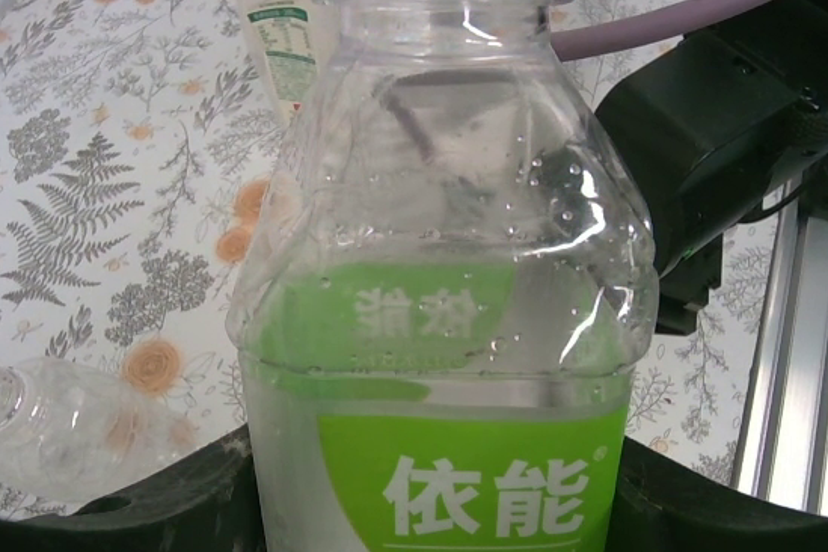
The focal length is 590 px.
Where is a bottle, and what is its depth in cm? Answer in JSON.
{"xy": [58, 429], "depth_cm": 25.6}
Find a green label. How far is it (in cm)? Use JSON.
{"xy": [483, 515], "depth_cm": 7.3}
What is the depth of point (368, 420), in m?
0.069
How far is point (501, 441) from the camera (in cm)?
6.9
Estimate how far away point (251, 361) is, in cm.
7.5
